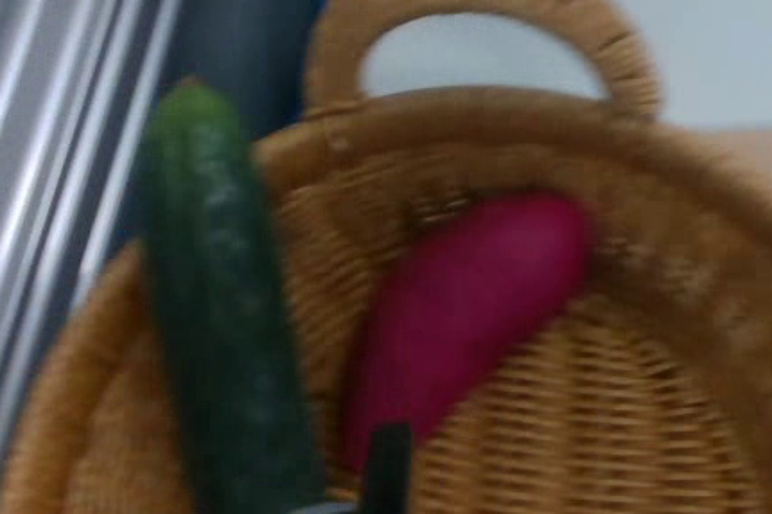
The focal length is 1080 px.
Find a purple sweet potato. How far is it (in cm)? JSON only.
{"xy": [460, 304], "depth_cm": 33.3}
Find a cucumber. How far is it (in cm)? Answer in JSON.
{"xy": [227, 331], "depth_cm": 30.2}
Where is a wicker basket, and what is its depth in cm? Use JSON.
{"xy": [756, 293], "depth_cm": 32.4}
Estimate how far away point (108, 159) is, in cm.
54.9
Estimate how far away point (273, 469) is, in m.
0.301
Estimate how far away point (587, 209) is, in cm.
35.1
